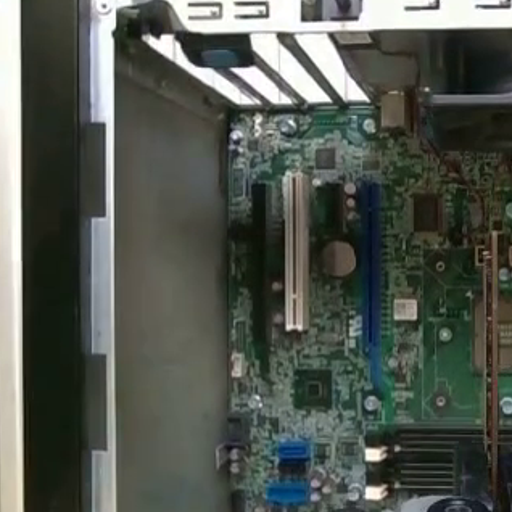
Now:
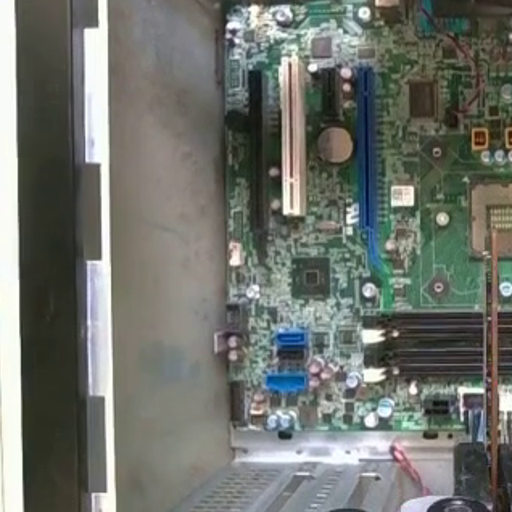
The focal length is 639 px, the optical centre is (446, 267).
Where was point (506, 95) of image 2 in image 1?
[511, 213]
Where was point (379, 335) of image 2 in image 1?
[380, 453]
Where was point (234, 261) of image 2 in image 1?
[236, 372]
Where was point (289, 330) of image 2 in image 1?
[290, 442]
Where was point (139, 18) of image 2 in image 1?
[143, 159]
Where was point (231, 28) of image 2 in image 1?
[234, 137]
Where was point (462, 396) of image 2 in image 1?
out of view
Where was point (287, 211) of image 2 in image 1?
[289, 326]
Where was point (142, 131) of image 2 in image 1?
[146, 271]
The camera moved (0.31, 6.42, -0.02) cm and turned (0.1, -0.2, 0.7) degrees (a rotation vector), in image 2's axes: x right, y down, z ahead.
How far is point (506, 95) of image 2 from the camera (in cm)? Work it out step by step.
Match in image 1: (511, 213)
Lens distortion: small
Corrected for the turn = (511, 213) rotated by (-0.1, 0.2, -0.7) degrees = (513, 213)
Shift in y = 213 - 95 = 118 px
Pixels from centre = 213 - 267 = -54 px
Depth = (focal length × move down - pixels from centre × move ahead) / shift = (639 × 6.42 - (-54) × (-0.02)) / 118 = (4102.38 - 1.08) / 118 = 4101.3 / 118 = 34.8 cm
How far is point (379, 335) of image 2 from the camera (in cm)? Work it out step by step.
Match in image 1: (380, 453)
Lens distortion: small
Corrected for the turn = (380, 453) rotated by (-0.1, 0.2, -0.7) degrees = (385, 455)
Shift in y = 455 - 335 = 120 px
Pixels from centre = 455 - 267 = 188 px
Depth = (focal length × move down - pixels from centre × move ahead) / shift = (639 × 6.42 - 188 × (-0.02)) / 120 = (4102.38 - (-3.76)) / 120 = 4106.14 / 120 = 34.2 cm
